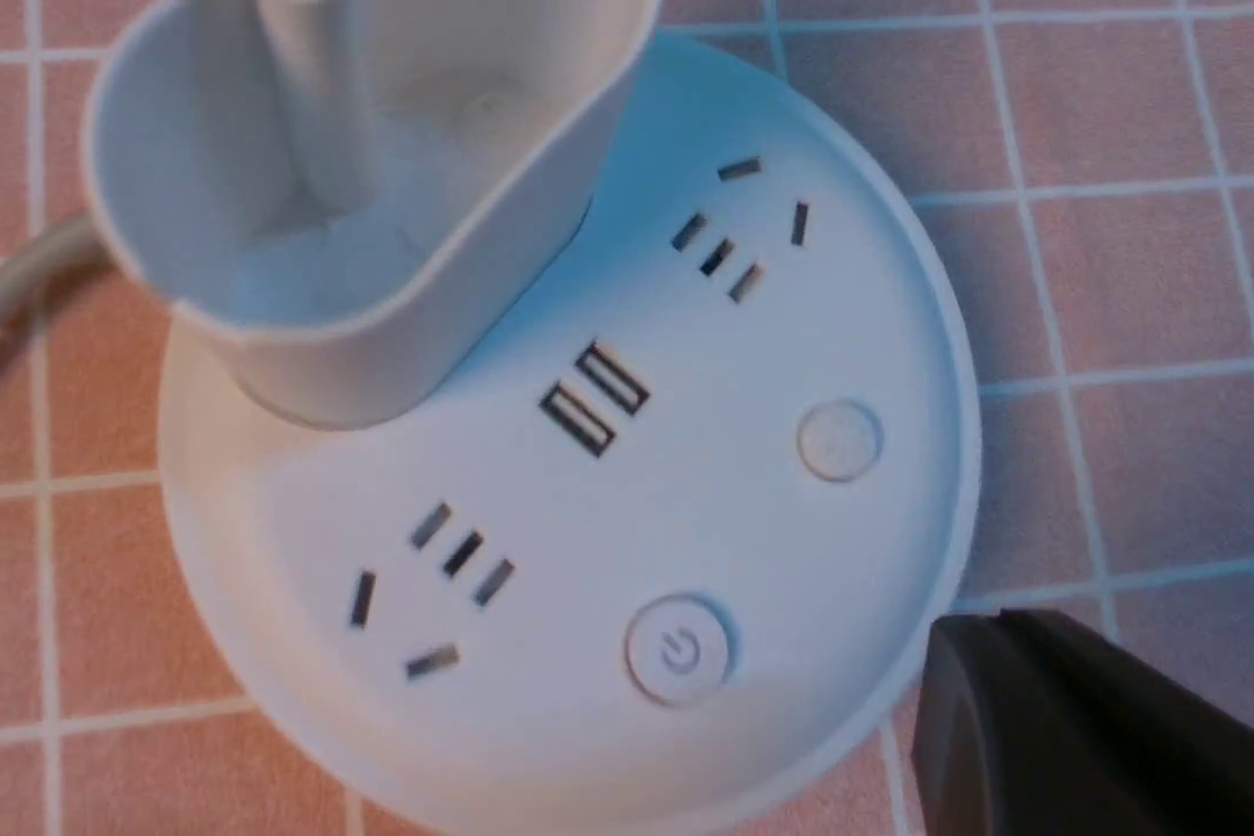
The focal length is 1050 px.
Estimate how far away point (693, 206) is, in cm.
16.8
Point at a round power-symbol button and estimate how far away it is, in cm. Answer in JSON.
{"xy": [677, 654], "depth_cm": 15.3}
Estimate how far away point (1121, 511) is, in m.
0.201
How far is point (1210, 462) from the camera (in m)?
0.206
